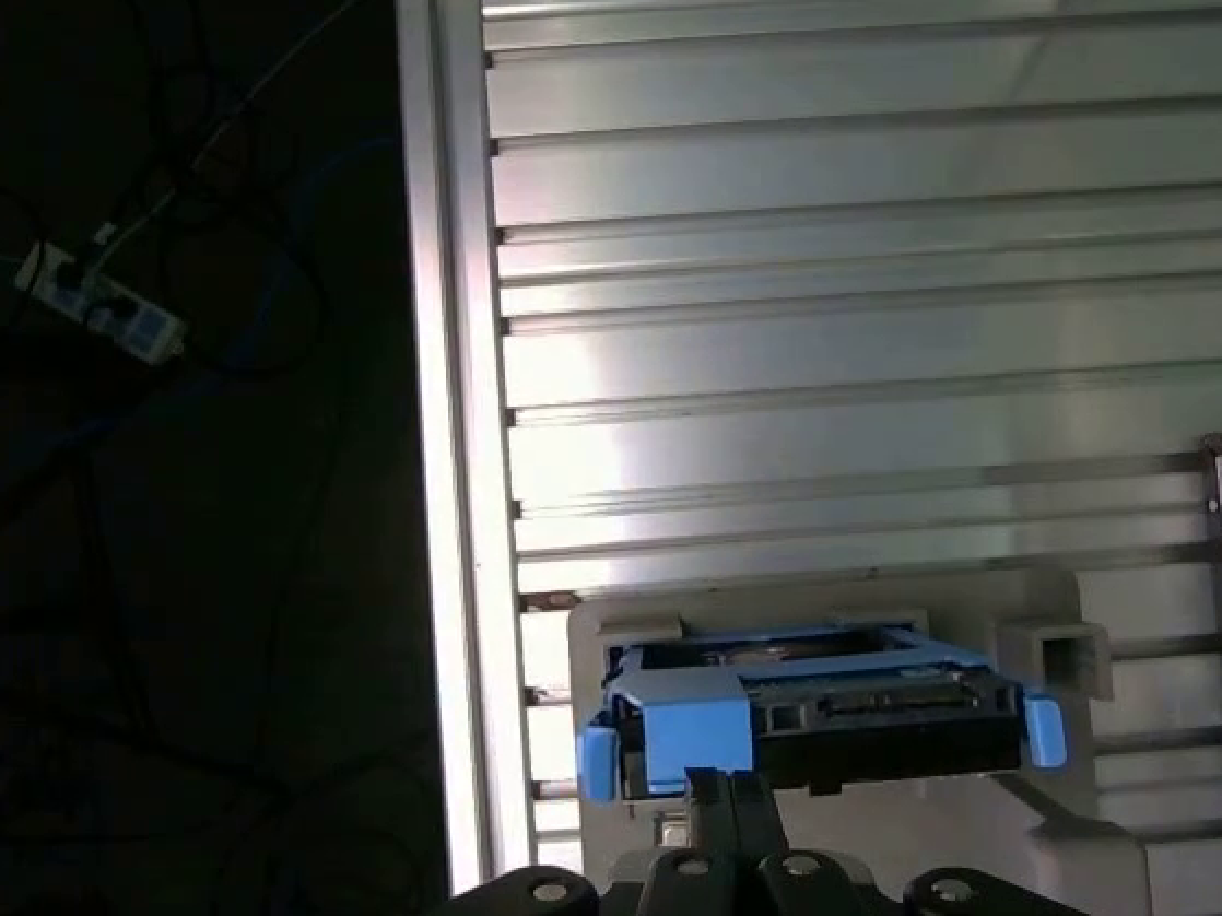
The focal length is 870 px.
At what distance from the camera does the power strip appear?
1184 mm

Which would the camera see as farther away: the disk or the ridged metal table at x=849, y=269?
the ridged metal table

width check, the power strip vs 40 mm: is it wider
yes

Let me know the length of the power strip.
247 mm

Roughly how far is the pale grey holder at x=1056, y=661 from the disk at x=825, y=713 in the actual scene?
174 mm

